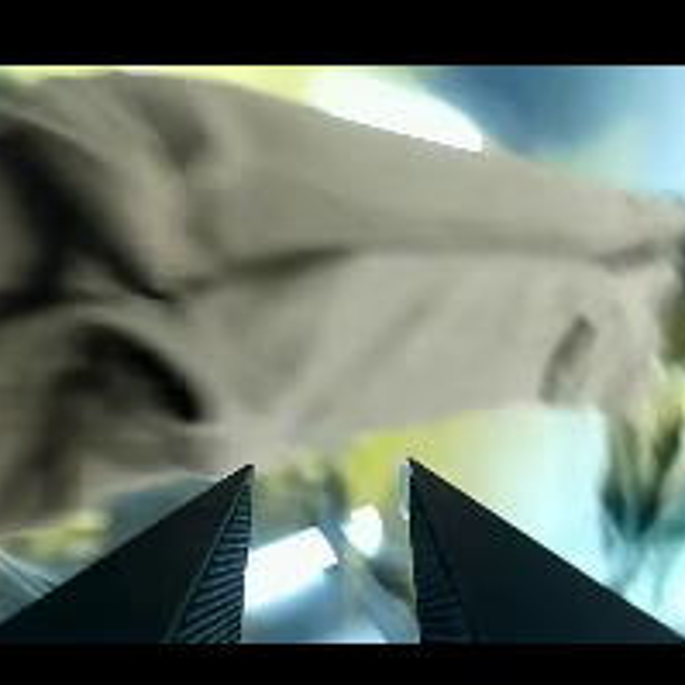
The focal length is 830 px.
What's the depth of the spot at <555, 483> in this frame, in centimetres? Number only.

80.9

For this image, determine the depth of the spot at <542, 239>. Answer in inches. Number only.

24.3

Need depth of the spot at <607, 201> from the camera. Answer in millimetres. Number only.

689

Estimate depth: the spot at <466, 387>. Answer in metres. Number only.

0.597

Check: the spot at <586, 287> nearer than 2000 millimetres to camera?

Yes

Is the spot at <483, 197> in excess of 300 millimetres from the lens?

Yes

